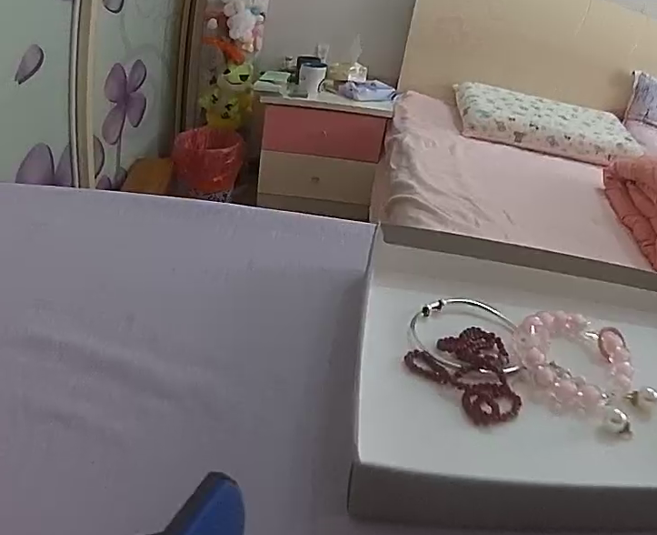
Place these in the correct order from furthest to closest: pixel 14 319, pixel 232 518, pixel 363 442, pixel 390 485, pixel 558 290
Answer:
pixel 558 290, pixel 14 319, pixel 363 442, pixel 390 485, pixel 232 518

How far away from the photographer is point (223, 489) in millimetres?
103

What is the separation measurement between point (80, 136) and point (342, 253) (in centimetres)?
134.3

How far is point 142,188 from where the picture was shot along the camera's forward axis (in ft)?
5.643

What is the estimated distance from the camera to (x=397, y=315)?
336 millimetres

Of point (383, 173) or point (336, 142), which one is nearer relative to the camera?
point (383, 173)

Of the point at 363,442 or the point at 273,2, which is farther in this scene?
the point at 273,2

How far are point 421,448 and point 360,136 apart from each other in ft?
5.851

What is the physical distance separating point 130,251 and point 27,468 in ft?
0.619

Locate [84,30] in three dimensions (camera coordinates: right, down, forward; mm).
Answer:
(-693, -633, 1316)

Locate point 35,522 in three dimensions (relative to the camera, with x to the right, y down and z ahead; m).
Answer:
(-0.129, 0.098, 0.193)

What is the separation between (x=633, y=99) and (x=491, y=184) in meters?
1.017

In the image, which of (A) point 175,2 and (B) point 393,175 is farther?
(A) point 175,2

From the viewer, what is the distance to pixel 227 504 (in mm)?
103

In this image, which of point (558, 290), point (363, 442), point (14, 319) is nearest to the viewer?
point (363, 442)

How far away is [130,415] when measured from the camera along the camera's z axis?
0.251 m

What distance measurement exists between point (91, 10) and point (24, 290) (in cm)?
128.0

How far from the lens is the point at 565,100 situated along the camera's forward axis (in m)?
2.041

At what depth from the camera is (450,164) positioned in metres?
1.519

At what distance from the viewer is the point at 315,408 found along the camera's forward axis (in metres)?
0.267

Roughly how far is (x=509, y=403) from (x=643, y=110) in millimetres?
2108

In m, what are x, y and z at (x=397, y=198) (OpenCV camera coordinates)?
(0.167, -0.170, 1.369)

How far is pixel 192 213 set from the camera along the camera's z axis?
43.6 cm
